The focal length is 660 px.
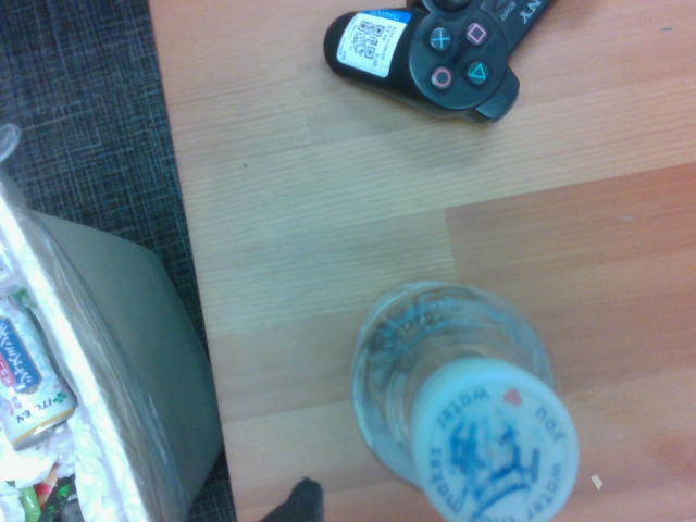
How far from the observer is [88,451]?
0.459m

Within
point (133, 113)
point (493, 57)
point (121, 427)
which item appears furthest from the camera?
point (133, 113)

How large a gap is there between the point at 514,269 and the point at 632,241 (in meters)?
0.060

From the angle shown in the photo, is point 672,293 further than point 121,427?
No

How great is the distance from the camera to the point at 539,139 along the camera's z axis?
33.8 cm

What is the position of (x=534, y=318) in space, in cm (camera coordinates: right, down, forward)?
(9.3, 3.2, 33.3)

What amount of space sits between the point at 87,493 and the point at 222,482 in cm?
36.5

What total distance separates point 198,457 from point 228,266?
322mm

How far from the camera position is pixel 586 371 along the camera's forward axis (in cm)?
33.1

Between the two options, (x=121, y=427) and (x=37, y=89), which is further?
(x=37, y=89)

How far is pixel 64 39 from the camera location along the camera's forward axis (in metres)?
0.813

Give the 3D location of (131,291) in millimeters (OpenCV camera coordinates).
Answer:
(-196, 34, 594)

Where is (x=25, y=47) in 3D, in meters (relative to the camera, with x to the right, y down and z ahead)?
(-0.395, -0.253, 0.813)

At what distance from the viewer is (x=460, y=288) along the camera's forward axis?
21.2 centimetres

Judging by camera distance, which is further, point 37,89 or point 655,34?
point 37,89

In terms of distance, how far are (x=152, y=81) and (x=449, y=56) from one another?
1.973ft

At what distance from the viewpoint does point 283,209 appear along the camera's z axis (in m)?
0.337

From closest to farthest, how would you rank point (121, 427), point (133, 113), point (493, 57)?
point (493, 57) → point (121, 427) → point (133, 113)

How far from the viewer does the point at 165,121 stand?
0.809 metres

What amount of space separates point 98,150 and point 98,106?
55 mm

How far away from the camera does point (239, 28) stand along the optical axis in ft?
1.124

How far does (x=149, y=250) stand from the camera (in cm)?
78.2

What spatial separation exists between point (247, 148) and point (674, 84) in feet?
0.723
